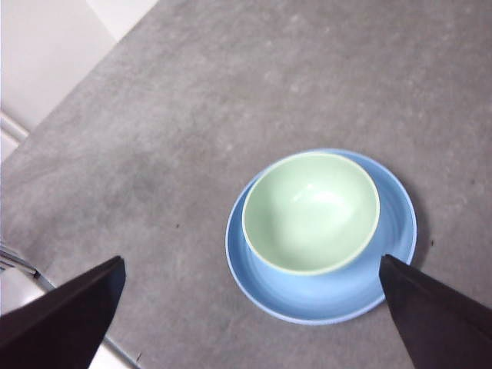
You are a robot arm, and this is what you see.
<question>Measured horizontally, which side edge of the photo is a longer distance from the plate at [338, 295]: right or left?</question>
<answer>Left.</answer>
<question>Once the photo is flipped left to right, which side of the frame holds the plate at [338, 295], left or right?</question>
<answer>Left.</answer>
